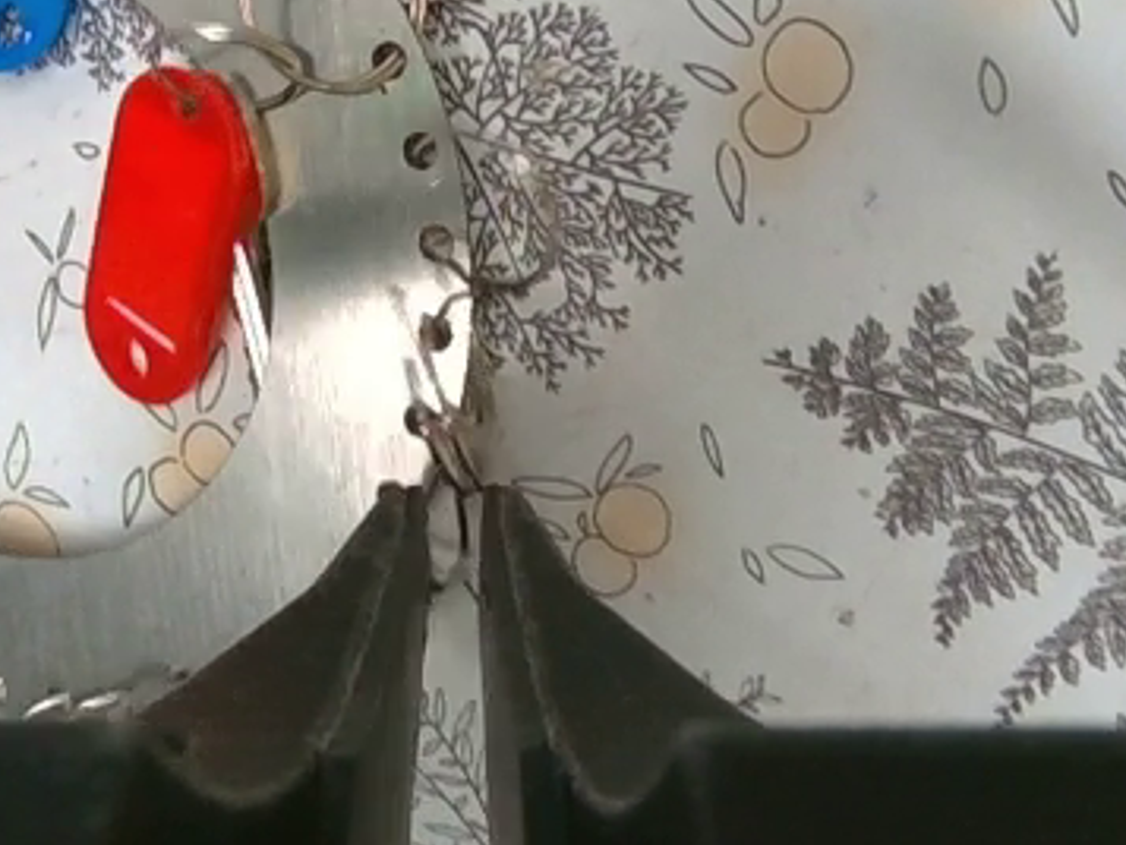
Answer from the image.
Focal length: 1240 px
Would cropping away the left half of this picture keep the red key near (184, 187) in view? no
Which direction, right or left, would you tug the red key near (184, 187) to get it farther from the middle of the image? left
